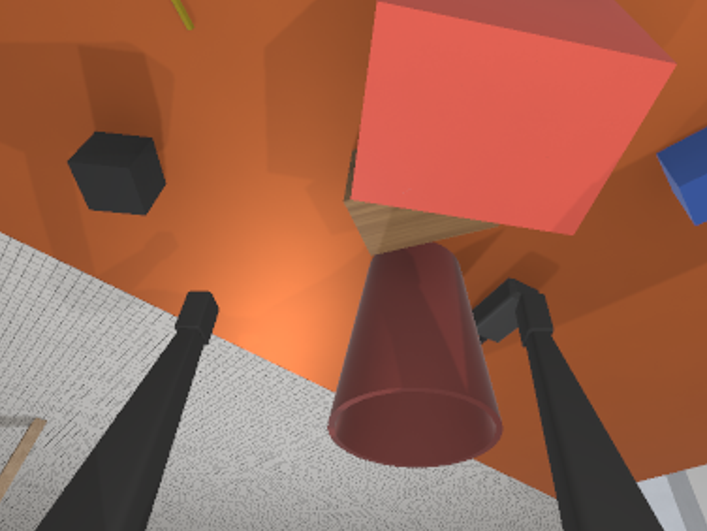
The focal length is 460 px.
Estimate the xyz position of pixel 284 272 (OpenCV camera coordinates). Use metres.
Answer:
(-0.039, 0.004, 0.272)

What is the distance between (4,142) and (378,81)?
0.201 metres

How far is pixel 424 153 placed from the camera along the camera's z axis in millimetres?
125

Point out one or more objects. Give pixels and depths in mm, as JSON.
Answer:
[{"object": "charger", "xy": [501, 311], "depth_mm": 256}, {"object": "block", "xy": [499, 87], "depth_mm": 110}, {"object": "cup", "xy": [414, 353], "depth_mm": 182}]

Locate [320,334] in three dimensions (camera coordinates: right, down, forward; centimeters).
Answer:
(-2.1, 4.6, 31.1)

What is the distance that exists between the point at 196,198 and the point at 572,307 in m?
0.221

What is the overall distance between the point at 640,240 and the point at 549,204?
0.442 feet

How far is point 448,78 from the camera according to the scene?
110 mm

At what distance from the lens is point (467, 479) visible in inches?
88.51

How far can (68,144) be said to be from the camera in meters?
0.226

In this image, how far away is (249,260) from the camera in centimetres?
26.8

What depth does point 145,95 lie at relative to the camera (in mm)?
204

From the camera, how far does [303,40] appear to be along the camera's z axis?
0.181 m

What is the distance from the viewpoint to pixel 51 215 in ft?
0.846
